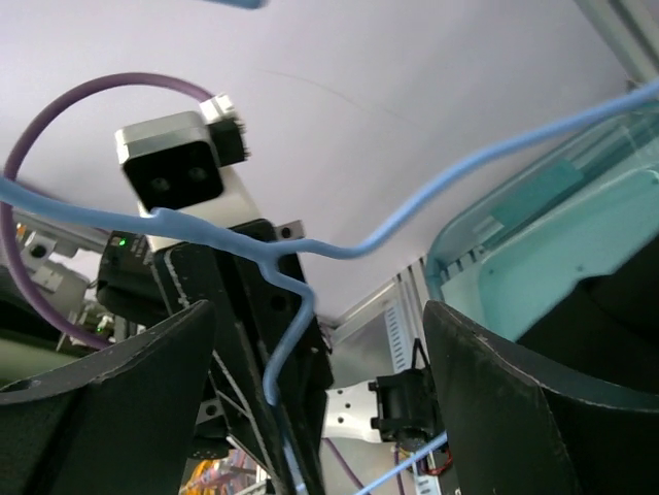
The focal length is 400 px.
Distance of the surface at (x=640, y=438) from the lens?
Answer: Approximately 4.9 cm.
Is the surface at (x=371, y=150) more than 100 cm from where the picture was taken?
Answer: No.
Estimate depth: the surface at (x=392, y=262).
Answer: 77.7 cm, roughly.
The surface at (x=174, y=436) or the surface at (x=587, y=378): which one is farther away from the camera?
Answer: The surface at (x=174, y=436) is farther.
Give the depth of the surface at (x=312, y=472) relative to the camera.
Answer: That's 14.5 cm.
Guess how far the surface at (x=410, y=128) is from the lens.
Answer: The depth is 55.8 cm.
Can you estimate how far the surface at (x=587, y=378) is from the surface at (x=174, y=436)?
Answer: Somewhere around 10.0 cm.
